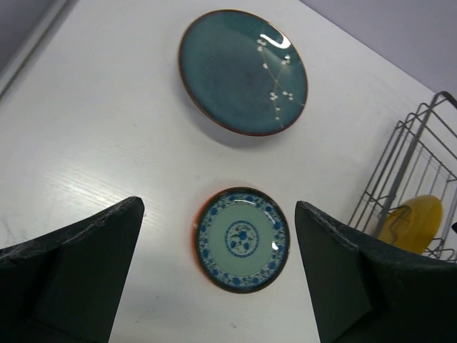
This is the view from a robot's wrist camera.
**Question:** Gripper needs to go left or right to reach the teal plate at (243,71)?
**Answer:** right

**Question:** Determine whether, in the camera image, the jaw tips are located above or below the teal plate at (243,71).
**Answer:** below

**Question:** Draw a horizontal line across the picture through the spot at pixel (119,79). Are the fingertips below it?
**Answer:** yes

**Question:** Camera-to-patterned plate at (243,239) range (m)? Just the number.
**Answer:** 0.416

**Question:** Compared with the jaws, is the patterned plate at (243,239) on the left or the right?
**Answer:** right

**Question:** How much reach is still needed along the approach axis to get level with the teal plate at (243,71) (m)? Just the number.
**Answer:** 0.327

